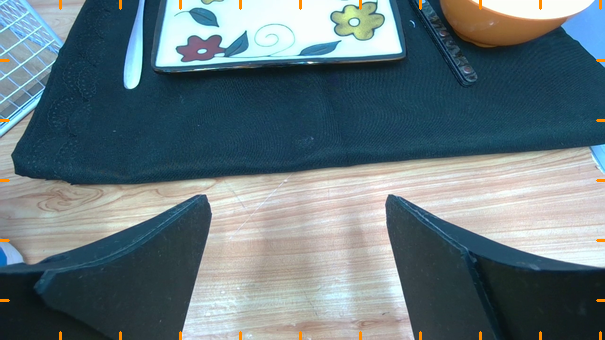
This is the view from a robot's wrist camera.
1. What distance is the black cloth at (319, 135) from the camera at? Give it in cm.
22.9 cm
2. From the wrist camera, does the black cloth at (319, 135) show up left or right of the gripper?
right
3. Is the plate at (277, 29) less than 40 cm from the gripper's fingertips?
yes
